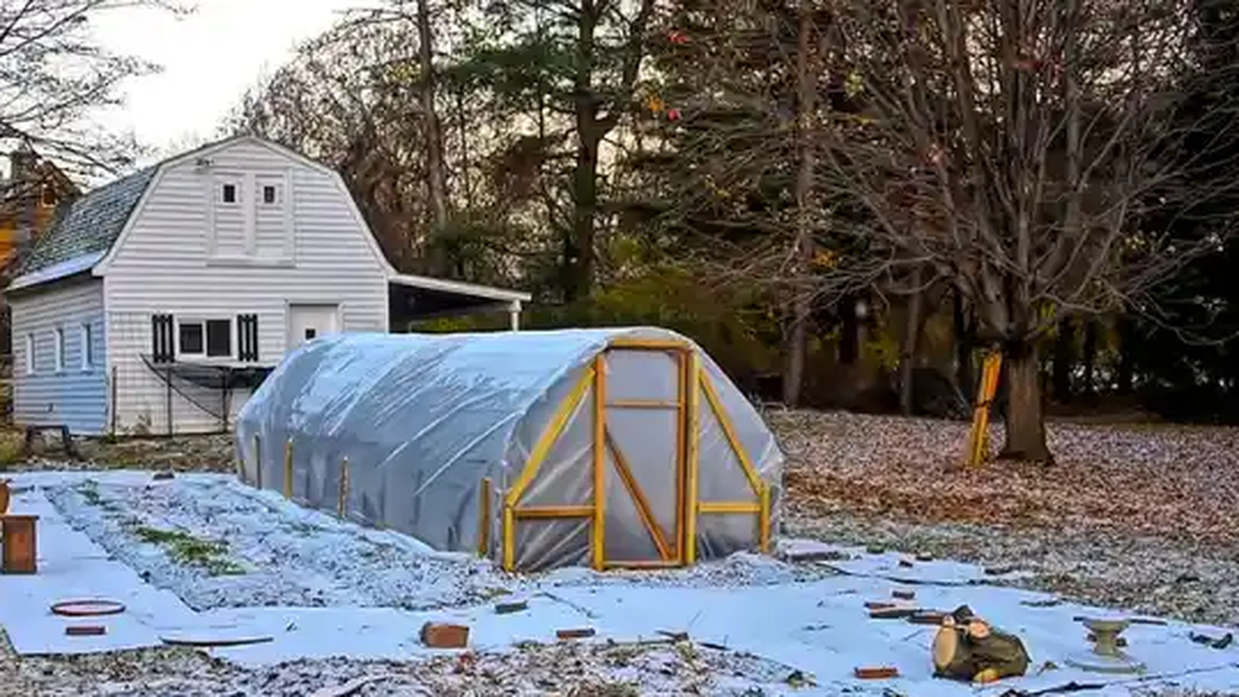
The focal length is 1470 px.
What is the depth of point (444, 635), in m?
7.203
